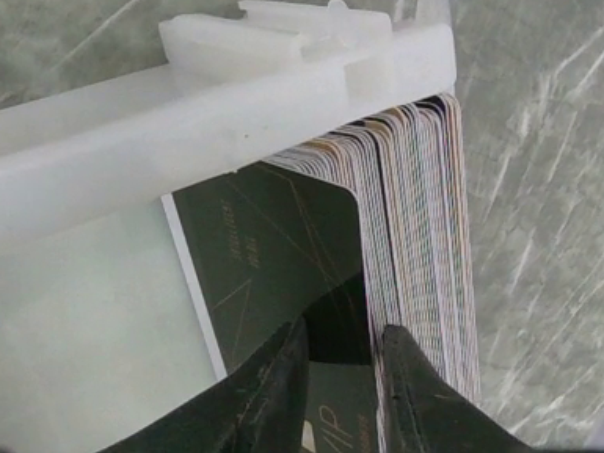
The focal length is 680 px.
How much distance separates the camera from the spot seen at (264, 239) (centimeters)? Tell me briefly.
Depth: 14.8 centimeters.
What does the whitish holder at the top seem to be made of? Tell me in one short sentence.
It seems to be made of translucent white plastic.
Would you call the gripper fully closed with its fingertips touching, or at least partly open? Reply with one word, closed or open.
Open
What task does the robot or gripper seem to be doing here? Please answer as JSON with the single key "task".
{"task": "handling a stack of cards in a white plastic holder"}
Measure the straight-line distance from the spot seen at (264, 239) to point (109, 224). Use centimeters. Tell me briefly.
~4.3 centimeters
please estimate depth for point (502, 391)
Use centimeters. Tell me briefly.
That's 27.0 centimeters.
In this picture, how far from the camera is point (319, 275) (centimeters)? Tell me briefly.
Estimated at 14.0 centimeters.
